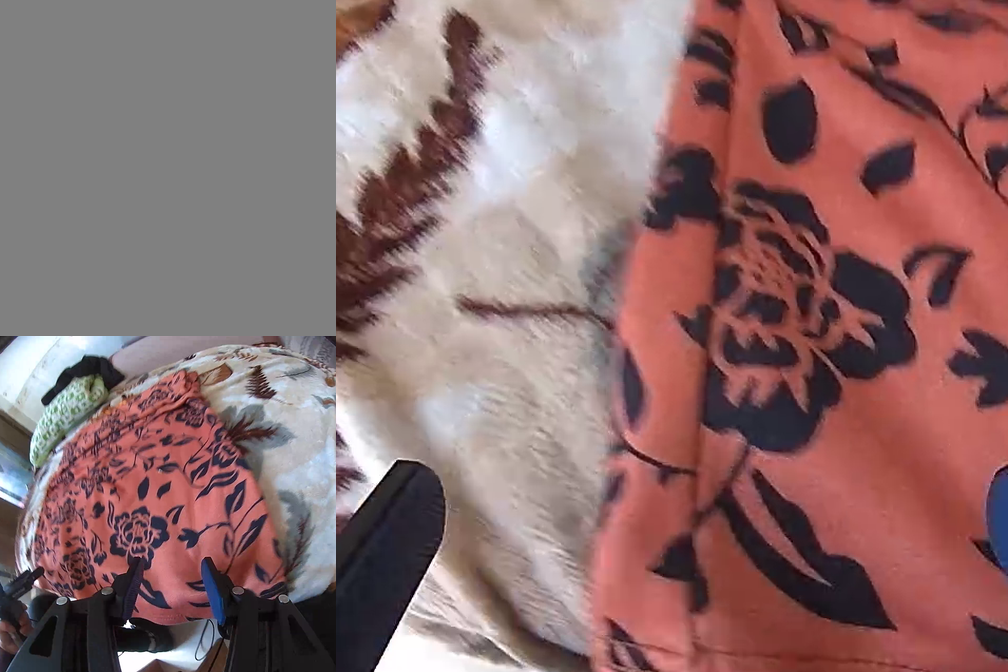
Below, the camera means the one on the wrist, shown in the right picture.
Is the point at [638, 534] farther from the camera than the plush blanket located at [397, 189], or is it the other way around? plush blanket located at [397, 189]
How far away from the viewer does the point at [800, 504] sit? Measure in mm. 139
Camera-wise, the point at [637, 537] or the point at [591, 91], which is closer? point at [637, 537]
